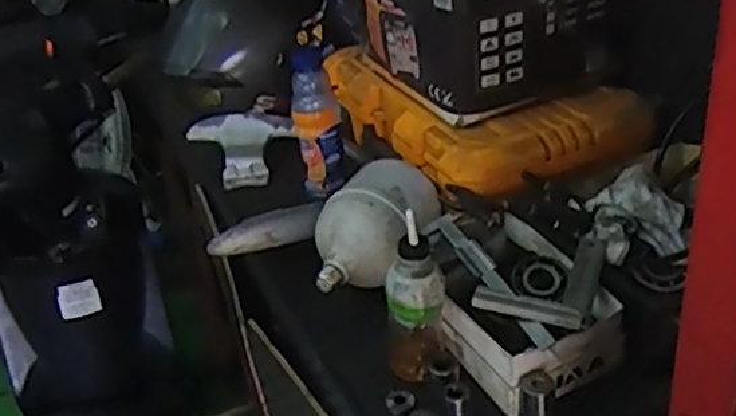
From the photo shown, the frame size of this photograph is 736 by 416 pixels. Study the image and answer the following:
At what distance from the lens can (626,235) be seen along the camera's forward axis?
0.810 metres

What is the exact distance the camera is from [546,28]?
0.955 meters

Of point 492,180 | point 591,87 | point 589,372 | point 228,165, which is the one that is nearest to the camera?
point 589,372

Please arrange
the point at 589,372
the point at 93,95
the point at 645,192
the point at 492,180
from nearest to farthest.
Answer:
the point at 589,372 → the point at 645,192 → the point at 492,180 → the point at 93,95

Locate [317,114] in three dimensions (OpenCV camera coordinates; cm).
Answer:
(-6.9, -12.7, 105.4)

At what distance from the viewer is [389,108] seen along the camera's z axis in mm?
1129

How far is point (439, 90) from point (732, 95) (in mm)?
631

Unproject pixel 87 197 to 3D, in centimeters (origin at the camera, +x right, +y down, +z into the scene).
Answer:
(-51.9, -1.9, 143.8)

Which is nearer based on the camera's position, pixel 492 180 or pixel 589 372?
pixel 589 372

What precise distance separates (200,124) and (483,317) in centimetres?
66.6

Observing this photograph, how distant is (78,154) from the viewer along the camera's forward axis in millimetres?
2756

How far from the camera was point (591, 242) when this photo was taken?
822mm

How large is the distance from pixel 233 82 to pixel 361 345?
60.5 cm

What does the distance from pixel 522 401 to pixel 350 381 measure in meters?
0.201

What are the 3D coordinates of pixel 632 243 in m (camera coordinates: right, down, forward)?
(0.283, 0.038, 0.821)

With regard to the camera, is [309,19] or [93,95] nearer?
[309,19]

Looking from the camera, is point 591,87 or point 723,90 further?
point 591,87

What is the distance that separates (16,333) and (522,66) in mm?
1273

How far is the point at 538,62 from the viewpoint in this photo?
97.8cm

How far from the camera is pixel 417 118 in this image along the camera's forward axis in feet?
3.348

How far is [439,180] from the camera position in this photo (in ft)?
3.055

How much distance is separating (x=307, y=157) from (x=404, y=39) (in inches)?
8.12

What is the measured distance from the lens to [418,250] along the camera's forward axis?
2.391 feet
